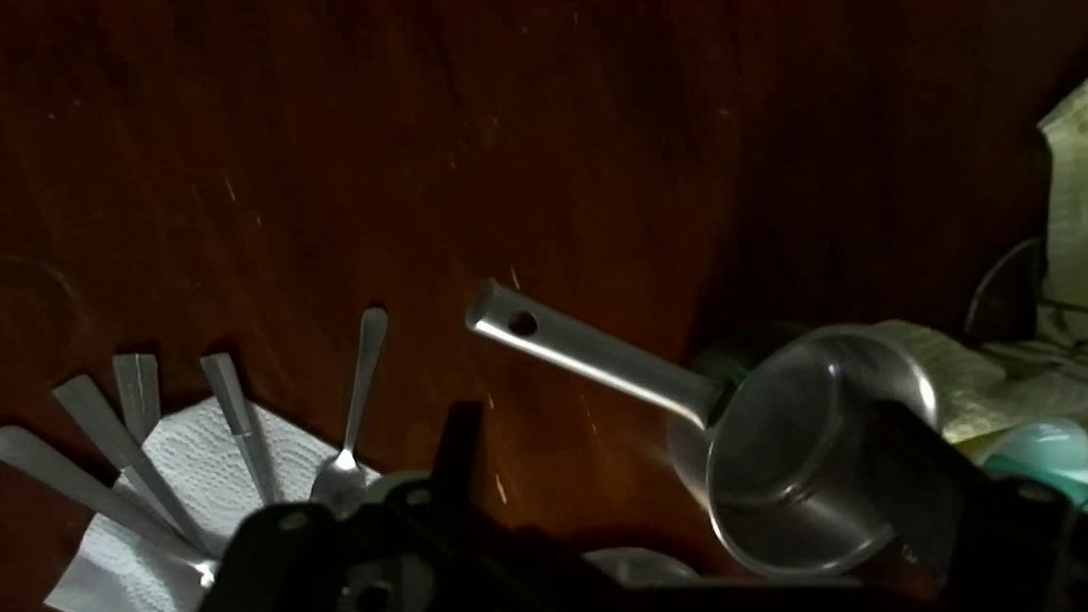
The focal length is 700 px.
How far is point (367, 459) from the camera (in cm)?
40.2
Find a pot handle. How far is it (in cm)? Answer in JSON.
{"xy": [508, 317], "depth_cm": 29.1}
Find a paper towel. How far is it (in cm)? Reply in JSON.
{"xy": [127, 589], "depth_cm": 37.3}
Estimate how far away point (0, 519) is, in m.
0.36
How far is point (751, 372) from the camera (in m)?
0.37
